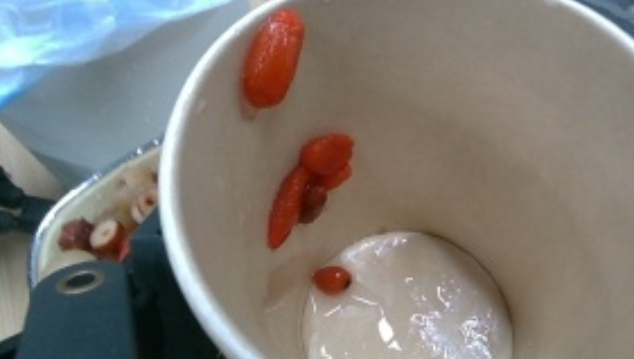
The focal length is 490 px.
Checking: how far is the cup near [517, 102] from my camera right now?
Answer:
about 10.5 centimetres
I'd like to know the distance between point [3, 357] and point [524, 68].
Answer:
about 9.8 centimetres
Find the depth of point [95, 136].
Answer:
about 32.3 centimetres
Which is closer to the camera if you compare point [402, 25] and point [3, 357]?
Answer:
point [3, 357]
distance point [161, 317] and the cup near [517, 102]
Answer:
about 8.2 centimetres
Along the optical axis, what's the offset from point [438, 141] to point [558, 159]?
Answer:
about -3.4 centimetres
